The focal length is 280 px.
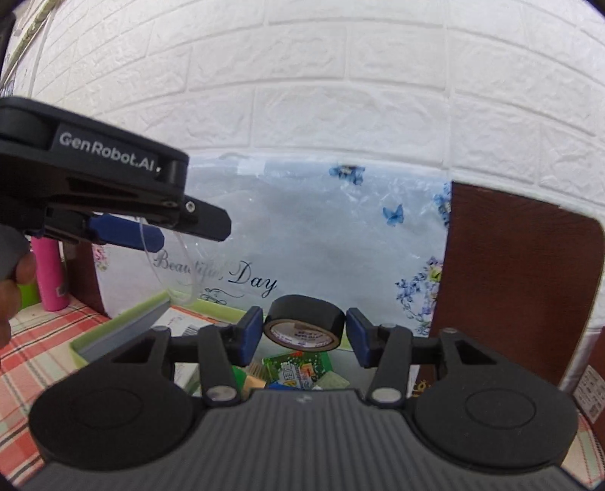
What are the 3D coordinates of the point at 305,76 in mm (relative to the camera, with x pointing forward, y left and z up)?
(243, -2, 169)

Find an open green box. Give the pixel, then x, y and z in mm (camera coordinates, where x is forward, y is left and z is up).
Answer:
[125,321], at (249, 191, -81)

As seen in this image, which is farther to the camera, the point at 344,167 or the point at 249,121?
the point at 249,121

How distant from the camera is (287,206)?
0.829 ft

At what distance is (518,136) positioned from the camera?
195 mm

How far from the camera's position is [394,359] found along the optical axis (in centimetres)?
7.3

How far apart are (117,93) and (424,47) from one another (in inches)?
16.78

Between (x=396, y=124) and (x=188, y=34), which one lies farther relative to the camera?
(x=188, y=34)

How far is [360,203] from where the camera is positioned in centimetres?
23.4

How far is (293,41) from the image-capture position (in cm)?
23.6

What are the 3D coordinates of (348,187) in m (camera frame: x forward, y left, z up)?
(0.234, -0.038, 0.050)

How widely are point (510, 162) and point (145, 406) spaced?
0.986ft

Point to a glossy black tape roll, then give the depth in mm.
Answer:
(304,321), 122 mm

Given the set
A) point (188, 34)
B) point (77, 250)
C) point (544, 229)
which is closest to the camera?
point (544, 229)

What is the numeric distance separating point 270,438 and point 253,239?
233 millimetres

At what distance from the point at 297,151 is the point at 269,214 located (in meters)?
0.067

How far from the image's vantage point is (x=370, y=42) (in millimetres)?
216

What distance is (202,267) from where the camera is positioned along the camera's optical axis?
0.294 meters

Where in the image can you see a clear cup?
(177,272)

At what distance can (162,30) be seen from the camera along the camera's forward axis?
0.895 feet
